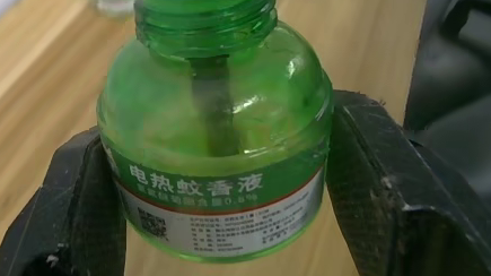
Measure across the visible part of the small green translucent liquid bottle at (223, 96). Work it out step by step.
Real size ≈ 4.4 cm
Endpoints: (98, 114), (330, 82)
Apparent size = √((330 - 98)² + (114 - 82)²) = 234 px
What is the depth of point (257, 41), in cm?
7.4
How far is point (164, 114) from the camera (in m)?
0.073
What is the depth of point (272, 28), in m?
0.077
